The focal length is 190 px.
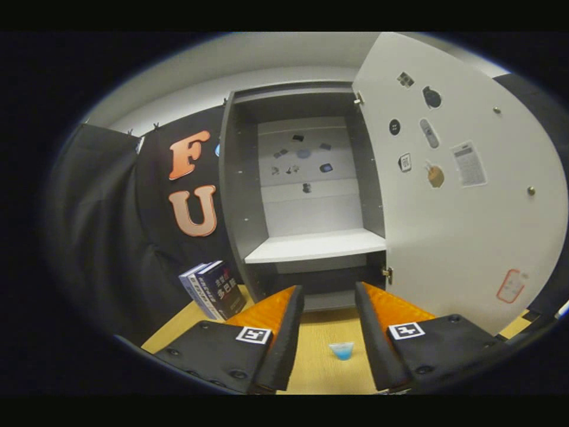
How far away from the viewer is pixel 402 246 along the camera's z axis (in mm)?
339

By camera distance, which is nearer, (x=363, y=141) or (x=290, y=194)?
(x=363, y=141)

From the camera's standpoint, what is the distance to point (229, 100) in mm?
459

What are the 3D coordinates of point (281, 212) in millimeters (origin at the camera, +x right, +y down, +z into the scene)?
(-13, -7, 728)

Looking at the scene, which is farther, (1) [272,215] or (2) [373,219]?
(1) [272,215]

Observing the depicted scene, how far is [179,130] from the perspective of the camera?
3.137ft

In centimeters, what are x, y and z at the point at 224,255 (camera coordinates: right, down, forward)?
(-31.1, 23.4, 93.2)

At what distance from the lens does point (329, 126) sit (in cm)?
69.5

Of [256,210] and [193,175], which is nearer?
[256,210]

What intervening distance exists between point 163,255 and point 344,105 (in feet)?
4.12

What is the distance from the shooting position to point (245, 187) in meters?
0.57

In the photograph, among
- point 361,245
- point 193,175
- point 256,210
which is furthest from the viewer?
point 193,175

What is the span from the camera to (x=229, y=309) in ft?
2.03

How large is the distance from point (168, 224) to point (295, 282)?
787mm

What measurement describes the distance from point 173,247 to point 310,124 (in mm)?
1003

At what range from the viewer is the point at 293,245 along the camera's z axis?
0.59 m

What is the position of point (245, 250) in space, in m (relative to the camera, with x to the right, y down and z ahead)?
(-0.105, 0.108, 0.493)

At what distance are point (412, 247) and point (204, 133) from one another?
3.582ft

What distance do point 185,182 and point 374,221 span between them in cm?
91.8

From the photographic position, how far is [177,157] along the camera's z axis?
93.6cm

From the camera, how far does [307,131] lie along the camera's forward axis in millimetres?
708

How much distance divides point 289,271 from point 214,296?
34.9 cm

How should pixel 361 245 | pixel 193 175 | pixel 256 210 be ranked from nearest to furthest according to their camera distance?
pixel 361 245, pixel 256 210, pixel 193 175
